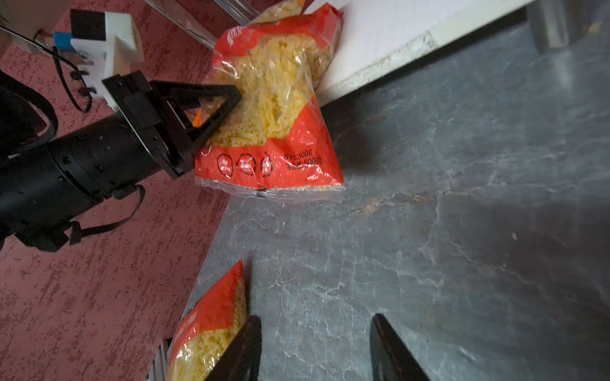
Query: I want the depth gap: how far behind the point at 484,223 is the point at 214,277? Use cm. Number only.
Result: 29
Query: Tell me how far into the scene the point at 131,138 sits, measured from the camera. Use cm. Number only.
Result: 20
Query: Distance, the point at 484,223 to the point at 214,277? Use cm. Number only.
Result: 43
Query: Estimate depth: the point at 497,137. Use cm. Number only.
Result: 16
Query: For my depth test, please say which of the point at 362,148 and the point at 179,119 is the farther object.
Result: point at 362,148
